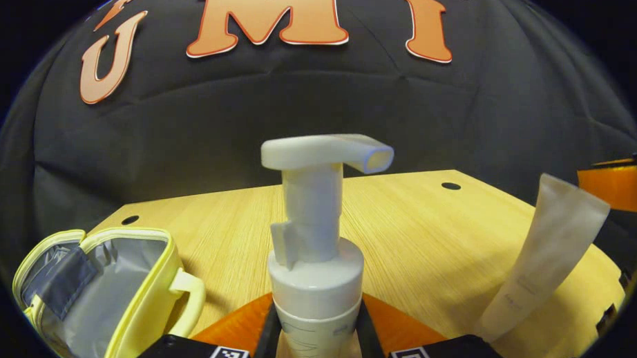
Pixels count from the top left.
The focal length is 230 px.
Point to a white pump bottle, then give the depth in cm.
Answer: (316,276), 8.7 centimeters
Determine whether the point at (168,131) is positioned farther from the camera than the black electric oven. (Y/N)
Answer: This image doesn't seem to have a black electric oven in it.
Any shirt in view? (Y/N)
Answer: N
